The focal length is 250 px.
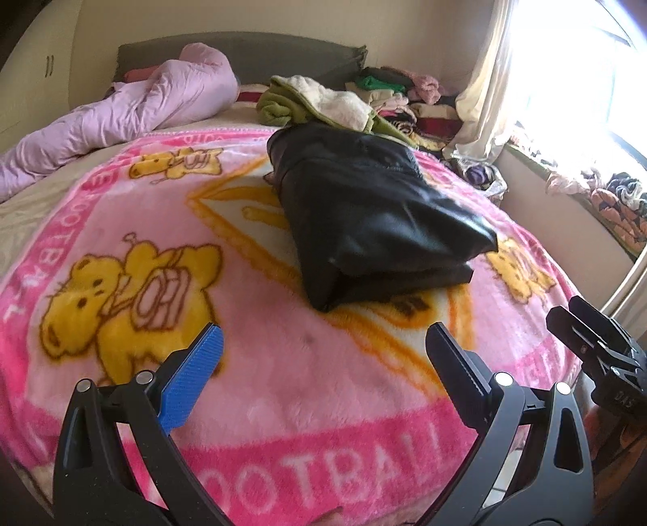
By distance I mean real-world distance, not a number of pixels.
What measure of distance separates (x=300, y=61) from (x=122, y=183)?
1.869 metres

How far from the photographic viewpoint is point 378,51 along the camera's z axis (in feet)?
5.622

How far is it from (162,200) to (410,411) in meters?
0.400

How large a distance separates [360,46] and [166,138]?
82.03 inches

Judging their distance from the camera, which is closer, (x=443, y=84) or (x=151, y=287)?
(x=151, y=287)

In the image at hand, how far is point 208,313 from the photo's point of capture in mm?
186

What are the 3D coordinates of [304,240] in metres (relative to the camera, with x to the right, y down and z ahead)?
(-0.016, -0.015, 0.217)

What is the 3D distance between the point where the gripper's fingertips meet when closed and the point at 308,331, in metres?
0.070

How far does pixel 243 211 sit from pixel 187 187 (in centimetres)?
12.7

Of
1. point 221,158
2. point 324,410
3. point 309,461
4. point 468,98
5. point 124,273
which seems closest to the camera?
point 309,461

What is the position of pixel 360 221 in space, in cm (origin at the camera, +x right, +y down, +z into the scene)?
(3.0, -2.9, 19.6)

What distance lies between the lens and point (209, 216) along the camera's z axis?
29.8 centimetres

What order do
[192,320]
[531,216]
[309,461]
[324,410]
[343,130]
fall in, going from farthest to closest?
[531,216] > [343,130] > [192,320] > [324,410] > [309,461]

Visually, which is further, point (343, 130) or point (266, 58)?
point (266, 58)

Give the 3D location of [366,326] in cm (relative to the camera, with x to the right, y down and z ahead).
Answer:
(3.7, 6.0, 20.9)

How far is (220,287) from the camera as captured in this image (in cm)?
21.3

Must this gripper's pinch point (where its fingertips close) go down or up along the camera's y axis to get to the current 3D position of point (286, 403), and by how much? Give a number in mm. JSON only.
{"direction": "down", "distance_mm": 66}

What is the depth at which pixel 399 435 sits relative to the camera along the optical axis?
0.471ft

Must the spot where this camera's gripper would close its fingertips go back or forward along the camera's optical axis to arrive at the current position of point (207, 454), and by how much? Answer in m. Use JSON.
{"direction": "back", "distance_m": 0.020}

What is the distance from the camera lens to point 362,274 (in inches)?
7.89

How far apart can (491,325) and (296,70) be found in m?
2.088

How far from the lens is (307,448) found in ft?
0.426

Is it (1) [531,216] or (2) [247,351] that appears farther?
(1) [531,216]

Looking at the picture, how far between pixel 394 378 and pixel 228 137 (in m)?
0.667

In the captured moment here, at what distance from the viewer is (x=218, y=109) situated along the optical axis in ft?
3.002

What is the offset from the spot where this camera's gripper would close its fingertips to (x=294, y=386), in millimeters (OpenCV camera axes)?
(-20, 57, 29)

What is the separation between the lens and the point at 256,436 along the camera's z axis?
0.129 metres
